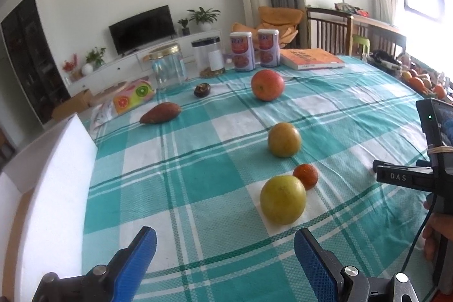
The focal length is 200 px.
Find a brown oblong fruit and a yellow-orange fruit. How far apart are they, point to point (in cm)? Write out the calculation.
Brown oblong fruit: at (160, 113), depth ≈ 37.2 cm
Yellow-orange fruit: at (284, 139), depth ≈ 24.9 cm
Difference in the image plane ≈ 22.2 cm
Depth difference = 37.2 − 24.9 = 12.3 cm
Straight-line distance = √(difference in the image plane² + depth difference²) = √(22.2² + 12.3²) = 25.4 cm
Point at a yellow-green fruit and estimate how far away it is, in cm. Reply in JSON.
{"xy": [283, 199], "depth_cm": 18.4}
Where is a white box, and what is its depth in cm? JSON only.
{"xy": [57, 188], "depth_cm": 20.2}
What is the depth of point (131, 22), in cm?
186.1
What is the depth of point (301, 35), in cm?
193.4
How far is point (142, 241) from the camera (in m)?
0.098
